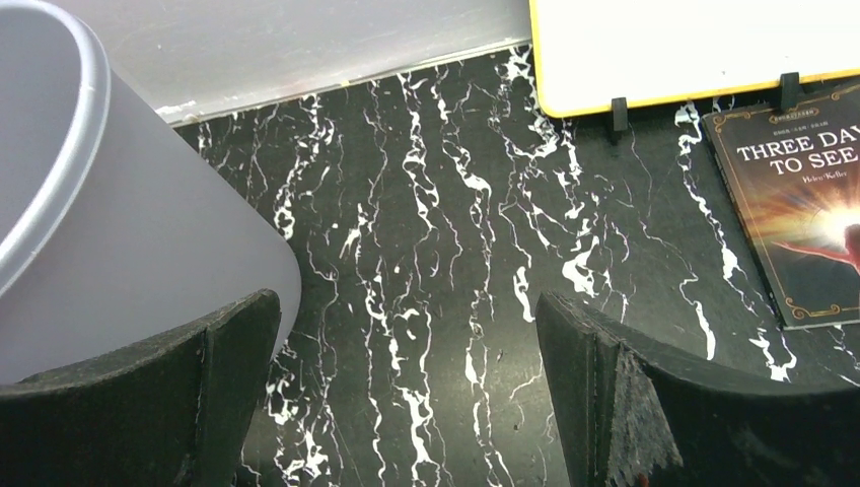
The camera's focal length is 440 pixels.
If the gripper sweeps from the far left of the camera view to the far right, does it pass the book at column 786, row 152 before or after passing its current position?
(A) after (B) before
(A) after

Which side edge, left or right, could the container at column 138, row 246 reach with the shorter sideways trip?
(A) left (B) right
(A) left

If the photo were mistakenly rotated 180 degrees and then flipped left-to-right, which side of centre would the whiteboard at column 664, row 51 be on, right or left?
(A) right (B) left
(A) right

If the gripper pulled the book at column 786, row 152 sideways toward itself, which way would the book at column 786, row 152 slide, right or left, from the camera's view?
(A) left (B) right
(A) left

